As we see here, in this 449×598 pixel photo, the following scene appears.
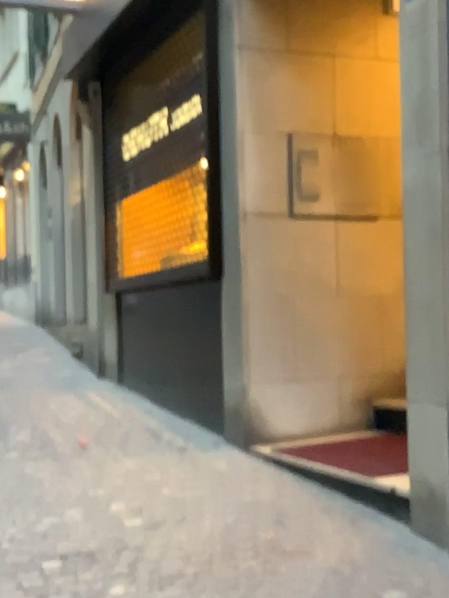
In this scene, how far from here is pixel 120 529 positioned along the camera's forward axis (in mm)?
4298

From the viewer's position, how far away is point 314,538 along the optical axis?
414 cm

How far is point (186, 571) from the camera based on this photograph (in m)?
3.78

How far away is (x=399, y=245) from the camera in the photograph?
4.27m

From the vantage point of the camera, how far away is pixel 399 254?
4.27m

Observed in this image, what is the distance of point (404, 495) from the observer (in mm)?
4391

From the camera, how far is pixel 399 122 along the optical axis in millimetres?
4138

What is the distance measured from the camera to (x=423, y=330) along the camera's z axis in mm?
4147

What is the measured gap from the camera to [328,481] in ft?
16.2
